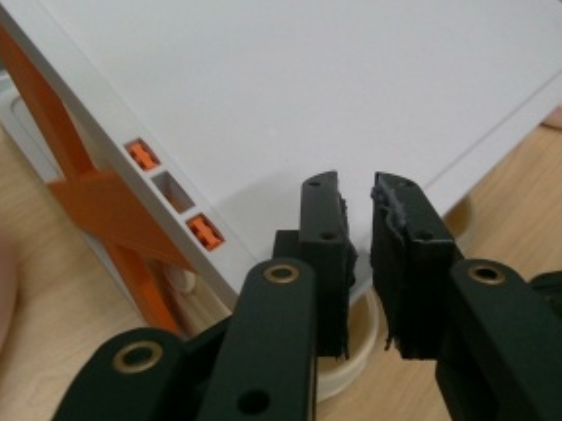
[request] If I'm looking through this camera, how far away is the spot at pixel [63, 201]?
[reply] About 249 millimetres
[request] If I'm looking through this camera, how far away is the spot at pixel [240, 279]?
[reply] About 97 millimetres
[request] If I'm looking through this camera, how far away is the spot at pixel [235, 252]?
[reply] About 103 millimetres
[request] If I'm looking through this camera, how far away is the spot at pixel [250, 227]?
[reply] About 109 millimetres
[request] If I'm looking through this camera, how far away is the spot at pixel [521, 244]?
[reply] About 344 millimetres
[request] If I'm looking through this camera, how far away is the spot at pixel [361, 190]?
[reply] About 108 millimetres
